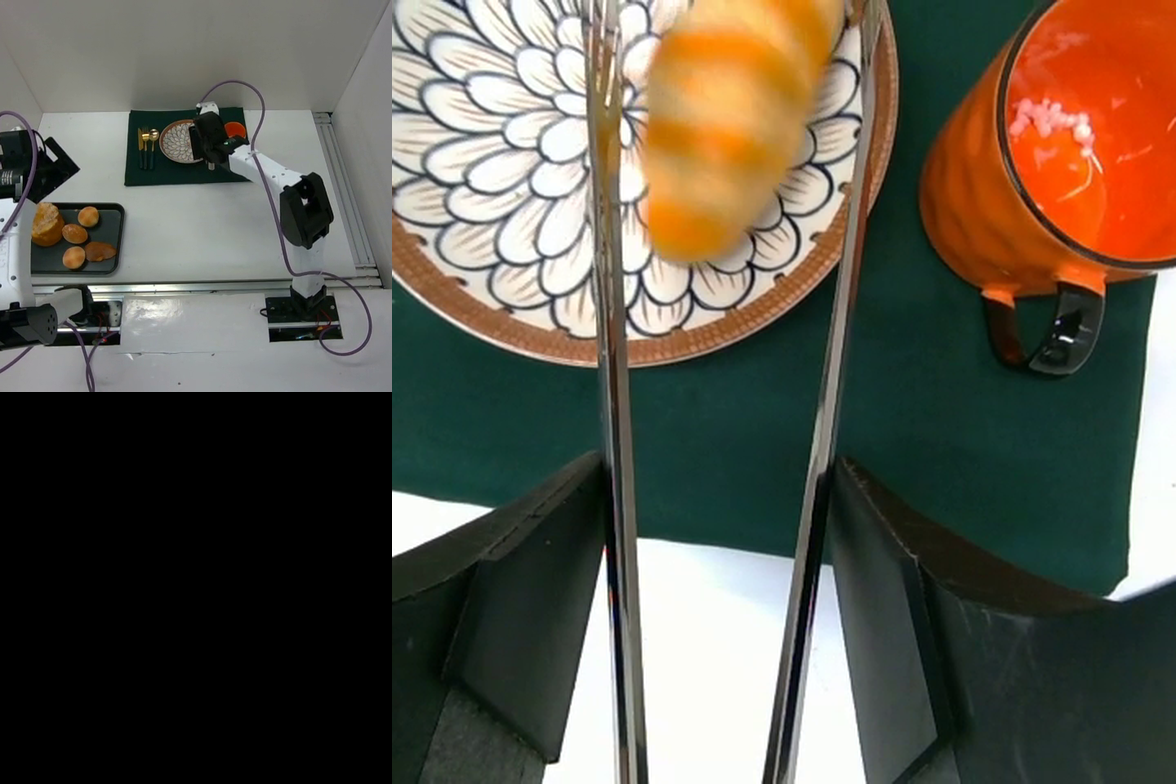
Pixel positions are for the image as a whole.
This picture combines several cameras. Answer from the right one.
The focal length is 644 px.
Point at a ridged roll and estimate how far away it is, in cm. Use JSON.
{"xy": [726, 132], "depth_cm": 21.4}
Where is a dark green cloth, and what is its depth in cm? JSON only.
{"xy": [696, 444], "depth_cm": 25.8}
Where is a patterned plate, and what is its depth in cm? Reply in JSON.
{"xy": [452, 182], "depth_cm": 24.6}
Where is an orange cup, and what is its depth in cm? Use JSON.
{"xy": [1070, 164], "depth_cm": 25.4}
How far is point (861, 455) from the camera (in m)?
0.261
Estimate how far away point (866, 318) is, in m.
0.263
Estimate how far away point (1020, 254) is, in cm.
20.6
